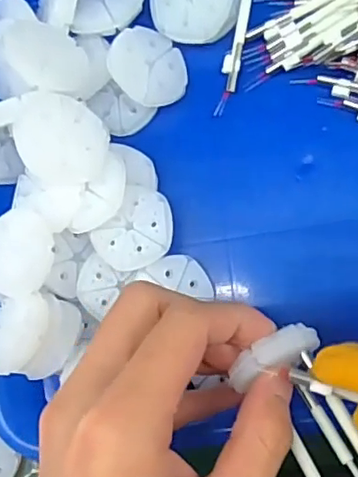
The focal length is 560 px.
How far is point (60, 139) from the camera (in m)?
0.24
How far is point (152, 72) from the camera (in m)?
0.27
